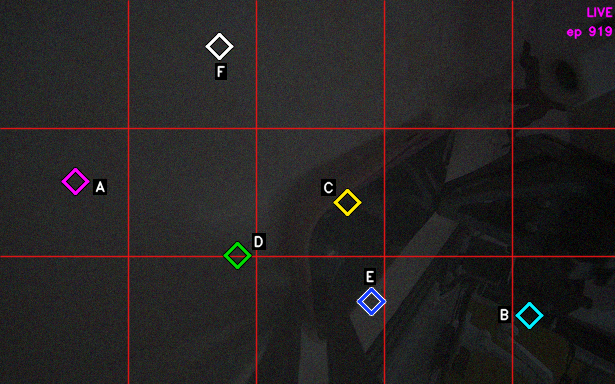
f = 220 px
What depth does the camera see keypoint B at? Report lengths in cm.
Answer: 32.0 centimetres
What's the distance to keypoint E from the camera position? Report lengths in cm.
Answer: 16.8 centimetres
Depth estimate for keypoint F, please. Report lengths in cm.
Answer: 5.2 centimetres
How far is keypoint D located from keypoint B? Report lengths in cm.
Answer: 45.9 centimetres
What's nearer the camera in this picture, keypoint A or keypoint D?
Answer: Keypoint A
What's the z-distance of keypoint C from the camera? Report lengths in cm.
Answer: 9.0 centimetres
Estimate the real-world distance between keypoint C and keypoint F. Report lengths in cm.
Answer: 6.5 centimetres
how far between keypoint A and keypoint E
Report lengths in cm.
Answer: 17.9 centimetres
